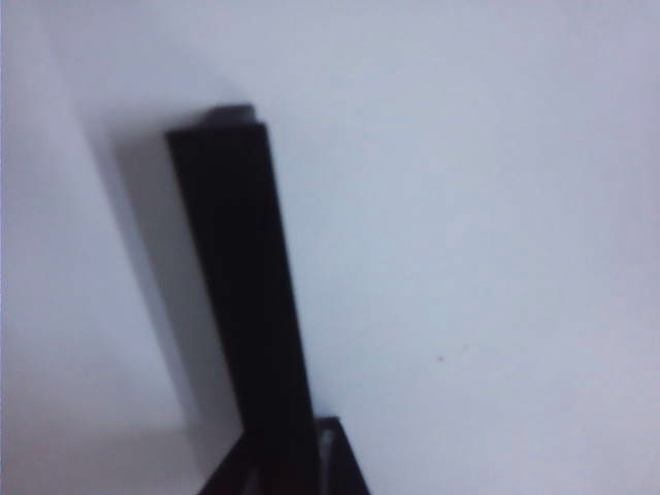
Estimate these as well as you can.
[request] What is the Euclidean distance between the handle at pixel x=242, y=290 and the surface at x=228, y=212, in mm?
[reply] Roughly 13 mm.
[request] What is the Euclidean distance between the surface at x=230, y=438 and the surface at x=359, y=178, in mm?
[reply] Roughly 62 mm.
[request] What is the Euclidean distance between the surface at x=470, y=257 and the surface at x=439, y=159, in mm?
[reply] Roughly 20 mm.
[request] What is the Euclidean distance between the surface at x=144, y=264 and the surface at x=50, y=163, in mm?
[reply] Roughly 21 mm.
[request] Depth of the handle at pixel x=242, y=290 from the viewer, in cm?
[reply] That's 7.5 cm.
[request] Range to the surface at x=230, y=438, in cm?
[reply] About 9.9 cm from the camera.
